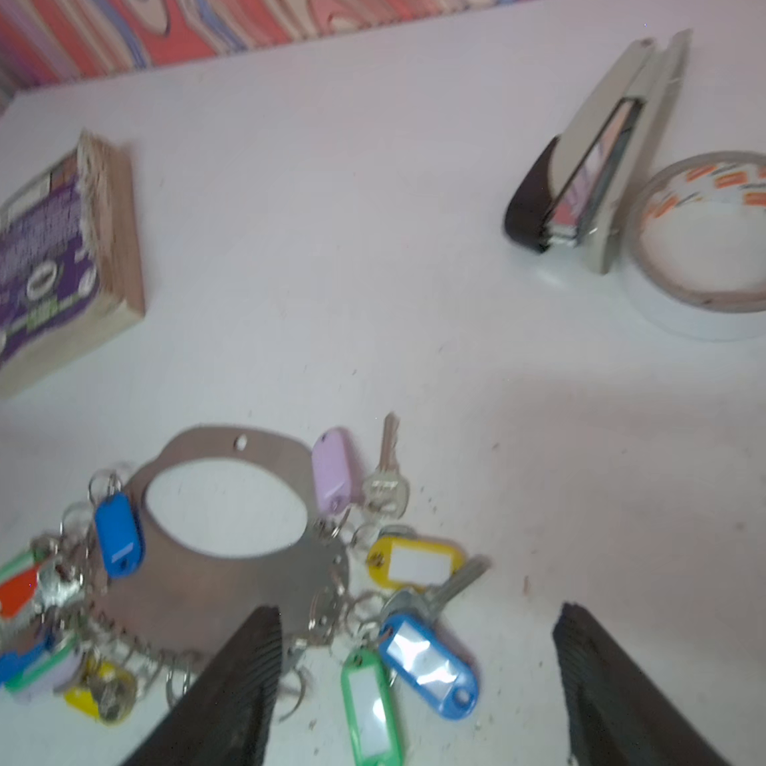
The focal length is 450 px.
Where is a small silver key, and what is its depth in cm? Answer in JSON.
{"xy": [387, 490], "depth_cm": 23.6}
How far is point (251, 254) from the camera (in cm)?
33.6
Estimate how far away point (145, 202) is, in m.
0.401
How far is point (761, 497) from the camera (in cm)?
19.0
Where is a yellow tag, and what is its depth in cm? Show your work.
Position in the image: (405, 562)
Endpoints: (366, 560), (455, 570)
Apparent size = √((455 - 366)² + (570 - 560)²) = 90 px
True size ≈ 4.4 cm
Distance = focal length · true size / apparent size = 450 · 4.4 / 90 = 22.0 cm
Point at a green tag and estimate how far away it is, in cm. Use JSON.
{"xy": [365, 684], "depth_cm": 20.1}
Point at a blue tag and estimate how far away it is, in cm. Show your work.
Position in the image: (121, 542)
Endpoints: (109, 497), (128, 574)
Apparent size = √((128 - 109)² + (574 - 497)²) = 79 px
True size ≈ 4.5 cm
Distance = focal length · true size / apparent size = 450 · 4.5 / 79 = 25.6 cm
